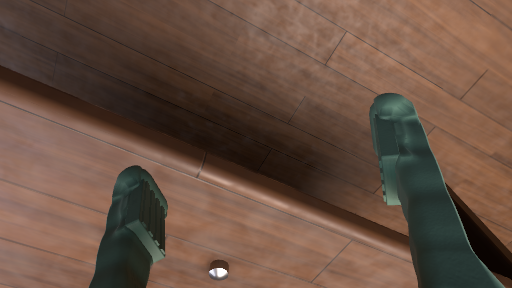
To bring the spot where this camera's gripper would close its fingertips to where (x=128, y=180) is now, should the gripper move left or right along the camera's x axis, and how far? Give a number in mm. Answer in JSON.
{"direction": "left", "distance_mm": 57}

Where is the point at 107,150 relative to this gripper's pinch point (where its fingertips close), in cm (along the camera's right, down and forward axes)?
(-18.8, 0.2, 22.8)

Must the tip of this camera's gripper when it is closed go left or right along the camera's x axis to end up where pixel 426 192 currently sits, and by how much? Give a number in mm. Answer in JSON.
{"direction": "right", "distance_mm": 44}

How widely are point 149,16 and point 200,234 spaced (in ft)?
2.616

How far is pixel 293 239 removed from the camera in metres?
0.448

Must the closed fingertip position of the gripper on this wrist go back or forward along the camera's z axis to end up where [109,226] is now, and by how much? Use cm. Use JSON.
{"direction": "back", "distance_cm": 2.6}

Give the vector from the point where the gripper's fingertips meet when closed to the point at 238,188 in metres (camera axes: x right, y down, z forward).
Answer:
(-0.026, 0.055, 0.262)

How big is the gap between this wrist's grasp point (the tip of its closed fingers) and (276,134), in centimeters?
104.0

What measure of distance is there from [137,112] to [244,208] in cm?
85.6

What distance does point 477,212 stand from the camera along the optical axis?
139.8 cm

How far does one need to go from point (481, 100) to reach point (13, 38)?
169.9cm

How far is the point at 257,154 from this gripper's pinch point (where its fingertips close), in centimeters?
108.3

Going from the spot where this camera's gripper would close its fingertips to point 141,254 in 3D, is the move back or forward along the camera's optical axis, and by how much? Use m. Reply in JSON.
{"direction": "back", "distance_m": 0.032}

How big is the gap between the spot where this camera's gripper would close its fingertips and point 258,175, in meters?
0.295

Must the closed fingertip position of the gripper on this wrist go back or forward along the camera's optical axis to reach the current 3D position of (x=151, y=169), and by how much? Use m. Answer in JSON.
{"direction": "forward", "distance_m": 0.243}

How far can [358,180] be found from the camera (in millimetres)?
1293

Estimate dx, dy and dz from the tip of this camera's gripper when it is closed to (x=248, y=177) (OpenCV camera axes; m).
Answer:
(-0.012, 0.042, 0.275)

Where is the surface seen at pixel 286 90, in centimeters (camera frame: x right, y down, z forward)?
(11.4, -20.0, 107.9)

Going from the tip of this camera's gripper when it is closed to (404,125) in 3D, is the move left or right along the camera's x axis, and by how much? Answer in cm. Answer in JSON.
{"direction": "right", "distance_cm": 5.1}

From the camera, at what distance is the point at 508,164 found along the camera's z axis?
4.129 ft
